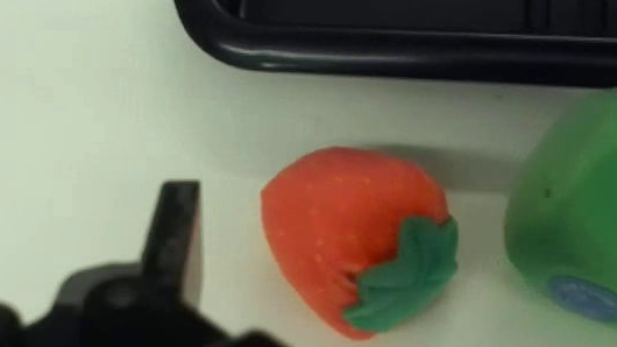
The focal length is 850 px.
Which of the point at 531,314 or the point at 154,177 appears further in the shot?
the point at 154,177

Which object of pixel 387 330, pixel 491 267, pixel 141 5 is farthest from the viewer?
pixel 141 5

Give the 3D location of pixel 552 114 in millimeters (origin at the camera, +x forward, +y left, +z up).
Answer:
(272, -76, 19)

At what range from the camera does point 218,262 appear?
0.275 metres

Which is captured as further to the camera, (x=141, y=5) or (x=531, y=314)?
(x=141, y=5)

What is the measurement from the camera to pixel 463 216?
267 mm

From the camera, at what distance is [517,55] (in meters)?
0.247

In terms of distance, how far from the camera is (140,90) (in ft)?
0.984

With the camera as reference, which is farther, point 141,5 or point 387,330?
point 141,5

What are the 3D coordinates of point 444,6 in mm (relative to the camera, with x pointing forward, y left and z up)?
(291, -46, 57)

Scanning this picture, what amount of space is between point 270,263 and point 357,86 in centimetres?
6.6

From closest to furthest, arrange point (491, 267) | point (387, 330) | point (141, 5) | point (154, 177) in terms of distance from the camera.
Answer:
point (387, 330) → point (491, 267) → point (154, 177) → point (141, 5)

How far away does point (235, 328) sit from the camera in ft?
0.879

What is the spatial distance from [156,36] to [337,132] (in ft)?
0.255

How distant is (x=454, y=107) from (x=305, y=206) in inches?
2.86

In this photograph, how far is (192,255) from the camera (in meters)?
0.138

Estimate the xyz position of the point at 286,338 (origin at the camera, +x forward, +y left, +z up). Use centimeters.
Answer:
(26.4, 0.7, -4.9)

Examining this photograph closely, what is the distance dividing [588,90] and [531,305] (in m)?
0.071

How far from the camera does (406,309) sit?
9.19 inches

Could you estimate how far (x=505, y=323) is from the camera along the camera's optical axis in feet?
0.838

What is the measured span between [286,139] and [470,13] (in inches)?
2.97

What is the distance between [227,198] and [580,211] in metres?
0.122

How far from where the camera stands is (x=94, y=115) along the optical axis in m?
0.299
